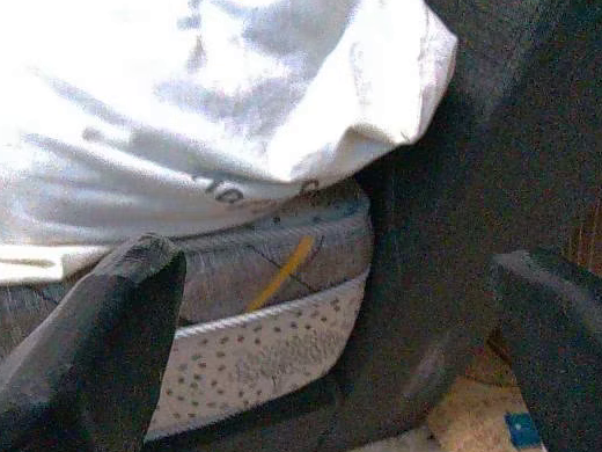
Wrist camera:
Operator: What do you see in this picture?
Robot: A white cloth item with some dark lettering lies over the edge of a grey and white mattress beside a dark surface, with my two dark gripper fingers in the foreground.
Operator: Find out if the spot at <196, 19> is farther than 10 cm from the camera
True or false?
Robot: True
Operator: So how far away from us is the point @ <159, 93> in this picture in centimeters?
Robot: 25.3
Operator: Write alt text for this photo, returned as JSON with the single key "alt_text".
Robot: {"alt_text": "White fabric draped over the edge of a patterned mattress, seen between two dark gripper fingers"}
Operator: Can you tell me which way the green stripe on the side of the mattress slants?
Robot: The stripe is yellow, not green.
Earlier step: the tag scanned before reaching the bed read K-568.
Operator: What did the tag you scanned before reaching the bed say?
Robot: The tag read K-568.
